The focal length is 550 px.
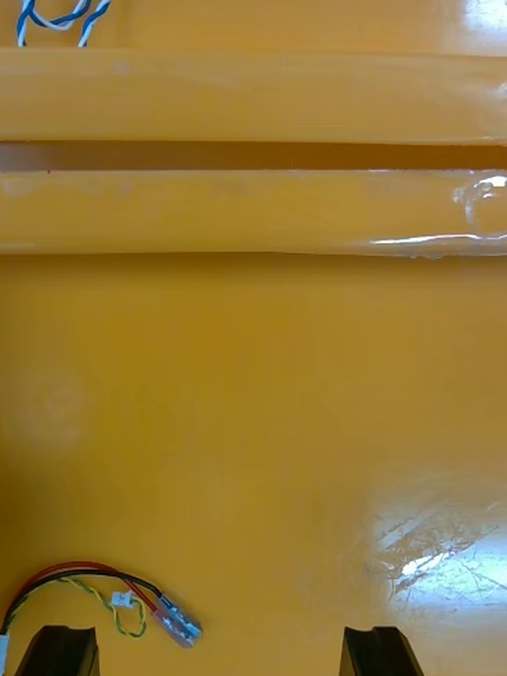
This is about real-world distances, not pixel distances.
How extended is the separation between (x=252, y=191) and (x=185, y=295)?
7.6 cm

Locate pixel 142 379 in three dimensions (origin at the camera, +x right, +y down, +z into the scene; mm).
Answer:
(-37, 14, 183)

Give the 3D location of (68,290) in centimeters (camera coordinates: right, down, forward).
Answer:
(-5.9, -1.5, 17.3)

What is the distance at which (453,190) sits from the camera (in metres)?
0.108

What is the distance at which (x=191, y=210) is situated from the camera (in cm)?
10.5

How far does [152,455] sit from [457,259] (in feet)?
0.398

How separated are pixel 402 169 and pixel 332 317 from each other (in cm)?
7.7

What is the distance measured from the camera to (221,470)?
194 mm

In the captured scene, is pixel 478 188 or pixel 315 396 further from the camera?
pixel 315 396

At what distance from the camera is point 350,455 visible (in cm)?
19.6

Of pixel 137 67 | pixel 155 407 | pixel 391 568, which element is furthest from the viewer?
pixel 391 568

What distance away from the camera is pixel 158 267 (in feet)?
0.568

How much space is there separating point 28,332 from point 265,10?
0.390 ft

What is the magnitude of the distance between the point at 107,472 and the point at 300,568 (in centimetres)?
8.4

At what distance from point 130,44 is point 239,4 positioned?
0.032 metres

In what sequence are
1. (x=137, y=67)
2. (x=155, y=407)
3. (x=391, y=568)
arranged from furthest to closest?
1. (x=391, y=568)
2. (x=155, y=407)
3. (x=137, y=67)

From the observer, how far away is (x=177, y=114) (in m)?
0.100

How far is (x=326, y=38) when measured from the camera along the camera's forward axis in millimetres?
160

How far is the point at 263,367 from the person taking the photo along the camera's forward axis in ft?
0.605

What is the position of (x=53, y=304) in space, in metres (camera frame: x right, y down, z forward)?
(-0.065, -0.011, 0.174)

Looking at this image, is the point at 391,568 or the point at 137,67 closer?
the point at 137,67

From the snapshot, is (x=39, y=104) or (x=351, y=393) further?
(x=351, y=393)

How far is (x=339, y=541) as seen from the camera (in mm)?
206
